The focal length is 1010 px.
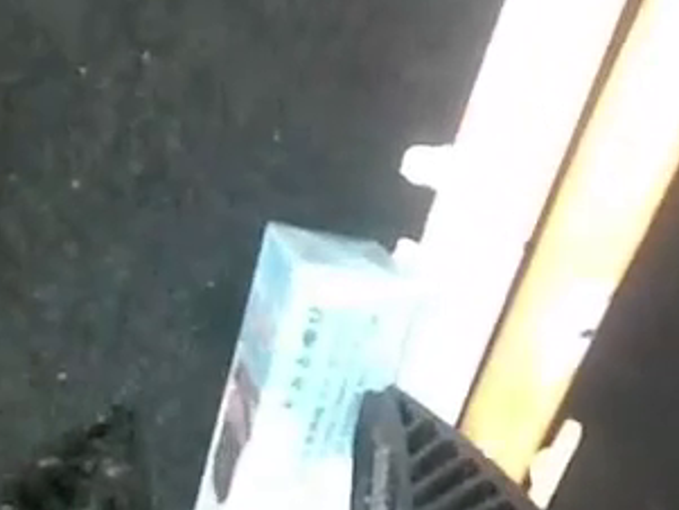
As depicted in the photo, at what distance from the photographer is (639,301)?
13.3 cm

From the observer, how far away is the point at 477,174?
0.126 m

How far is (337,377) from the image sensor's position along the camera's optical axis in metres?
0.125

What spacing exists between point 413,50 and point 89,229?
0.148 ft

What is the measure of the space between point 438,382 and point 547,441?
0.059 ft

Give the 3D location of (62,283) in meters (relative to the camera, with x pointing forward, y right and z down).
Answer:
(0.128, -0.035, 0.004)

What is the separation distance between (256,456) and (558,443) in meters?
0.043

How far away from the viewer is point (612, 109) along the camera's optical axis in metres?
0.124

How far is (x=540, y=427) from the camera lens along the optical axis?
0.447 ft

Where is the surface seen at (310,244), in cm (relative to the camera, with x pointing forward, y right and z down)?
(12.4, -0.4, -0.1)

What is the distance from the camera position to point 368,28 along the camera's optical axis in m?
0.120

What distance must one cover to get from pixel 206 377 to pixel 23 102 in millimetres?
42

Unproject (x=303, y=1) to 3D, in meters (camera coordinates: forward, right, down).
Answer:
(0.119, -0.004, -0.029)

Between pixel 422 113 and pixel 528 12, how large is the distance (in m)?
0.016

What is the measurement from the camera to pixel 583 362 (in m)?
0.136

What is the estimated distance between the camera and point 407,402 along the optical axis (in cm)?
12.6

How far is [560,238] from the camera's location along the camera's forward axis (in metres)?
0.129

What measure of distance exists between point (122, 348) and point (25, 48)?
4.0 cm
